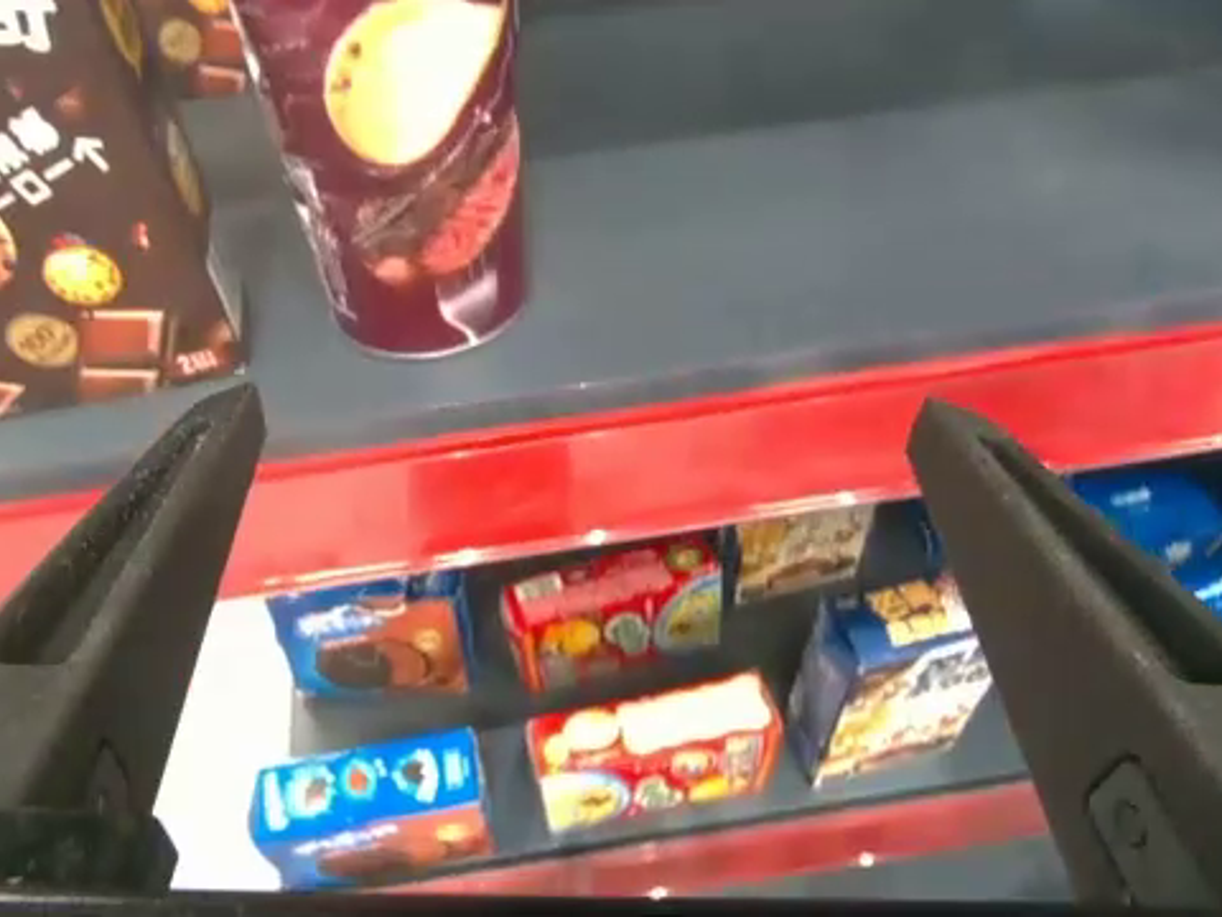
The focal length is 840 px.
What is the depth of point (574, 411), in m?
0.25
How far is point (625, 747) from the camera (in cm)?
50.7
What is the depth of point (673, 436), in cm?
24.5
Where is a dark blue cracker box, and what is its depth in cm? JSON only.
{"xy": [370, 813], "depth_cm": 48.9}
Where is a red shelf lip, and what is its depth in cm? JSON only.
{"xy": [612, 475], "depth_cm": 24.8}
